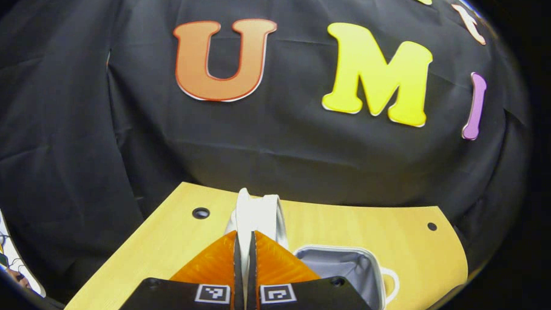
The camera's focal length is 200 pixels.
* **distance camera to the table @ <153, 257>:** 32.2 cm
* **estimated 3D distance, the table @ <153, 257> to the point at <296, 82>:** 60.8 cm
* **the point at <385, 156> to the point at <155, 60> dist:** 76.5 cm
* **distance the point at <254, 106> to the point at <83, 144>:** 57.6 cm
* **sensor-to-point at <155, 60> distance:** 43.0 cm
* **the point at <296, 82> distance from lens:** 46.6 cm
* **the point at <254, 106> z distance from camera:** 50.1 cm
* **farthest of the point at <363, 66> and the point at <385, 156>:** The point at <385, 156>
